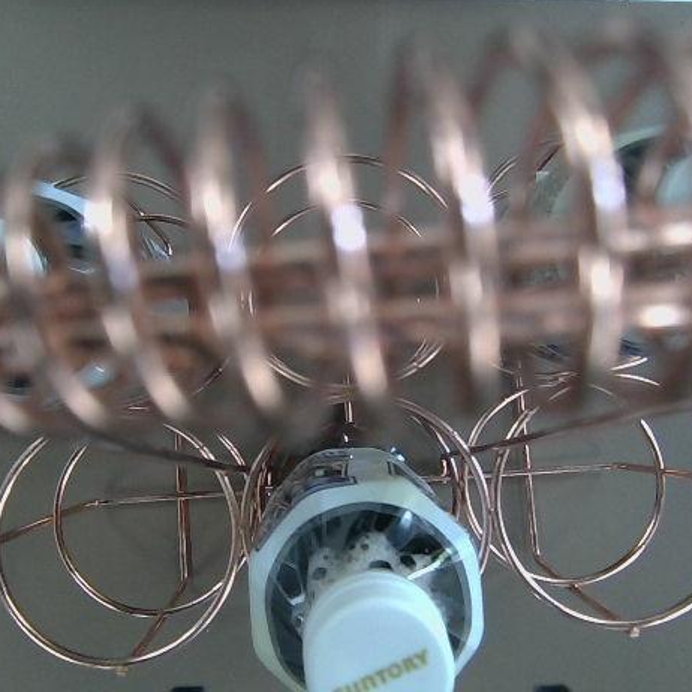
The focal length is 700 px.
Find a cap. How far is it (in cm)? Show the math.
Position in the image: (379, 646)
Edge pixels: (304, 630), (445, 630)
Apparent size = 445 - 304 = 141 px
Actual size ≈ 2.9 cm
Depth = focal length × actual size / apparent size = 700 × 2.9 / 141 = 14.4 cm
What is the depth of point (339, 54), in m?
0.377
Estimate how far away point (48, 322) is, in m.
0.173
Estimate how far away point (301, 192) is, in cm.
36.9
